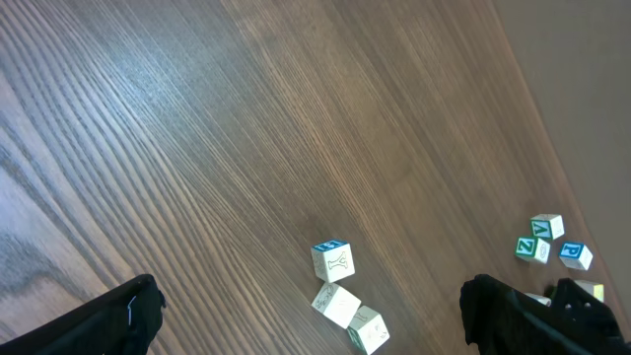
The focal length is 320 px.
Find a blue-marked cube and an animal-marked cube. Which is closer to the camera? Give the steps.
Blue-marked cube: pixel (575, 254), depth ≈ 49.5 cm
Animal-marked cube: pixel (331, 255), depth ≈ 29.8 cm
Compare the depths: 29.8 < 49.5
Answer: animal-marked cube
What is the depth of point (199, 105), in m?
0.28
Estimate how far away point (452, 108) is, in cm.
42.1
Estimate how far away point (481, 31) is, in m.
0.46
